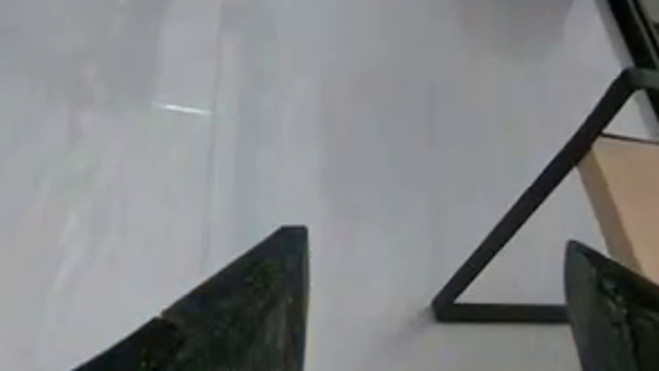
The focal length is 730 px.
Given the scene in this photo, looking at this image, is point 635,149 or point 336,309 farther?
point 336,309

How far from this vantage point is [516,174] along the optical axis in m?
0.476

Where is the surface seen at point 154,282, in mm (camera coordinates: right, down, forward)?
(-83, 45, 352)

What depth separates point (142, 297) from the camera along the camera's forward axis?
34.6 cm

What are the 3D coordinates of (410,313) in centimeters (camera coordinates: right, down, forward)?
(4.3, 6.7, 39.1)

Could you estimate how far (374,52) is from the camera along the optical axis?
0.494 m

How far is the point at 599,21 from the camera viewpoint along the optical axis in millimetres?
617

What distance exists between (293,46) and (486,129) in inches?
5.59

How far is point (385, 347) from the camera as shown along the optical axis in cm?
37.5

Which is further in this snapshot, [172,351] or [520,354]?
[520,354]

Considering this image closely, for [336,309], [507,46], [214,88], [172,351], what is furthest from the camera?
[507,46]

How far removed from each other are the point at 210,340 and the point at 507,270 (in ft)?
1.234

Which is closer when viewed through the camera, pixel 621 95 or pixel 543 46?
pixel 621 95

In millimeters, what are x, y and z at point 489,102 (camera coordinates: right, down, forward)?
(112, -59, 505)

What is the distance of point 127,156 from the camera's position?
385mm

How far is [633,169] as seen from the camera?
0.283 m

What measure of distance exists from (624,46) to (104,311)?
1.569ft

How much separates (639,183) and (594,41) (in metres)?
0.352

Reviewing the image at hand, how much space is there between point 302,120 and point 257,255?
34.6 cm

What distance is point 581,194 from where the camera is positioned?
1.601ft

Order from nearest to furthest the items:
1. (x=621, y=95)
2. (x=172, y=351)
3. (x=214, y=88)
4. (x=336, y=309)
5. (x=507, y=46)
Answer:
(x=172, y=351) < (x=621, y=95) < (x=336, y=309) < (x=214, y=88) < (x=507, y=46)

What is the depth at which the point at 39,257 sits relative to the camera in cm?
33.9

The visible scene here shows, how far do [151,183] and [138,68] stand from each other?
78mm
